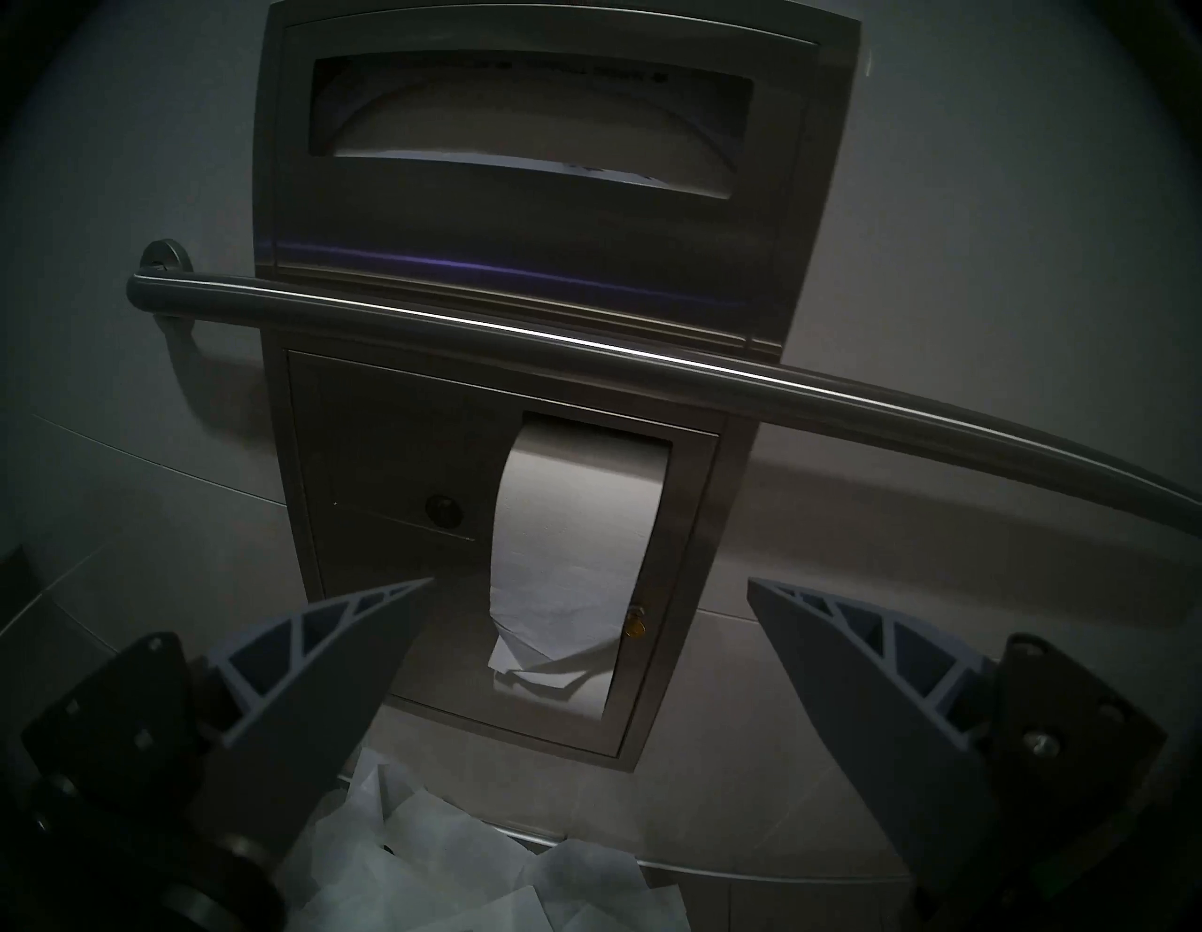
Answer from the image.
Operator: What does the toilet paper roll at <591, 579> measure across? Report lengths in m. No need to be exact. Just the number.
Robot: 0.12
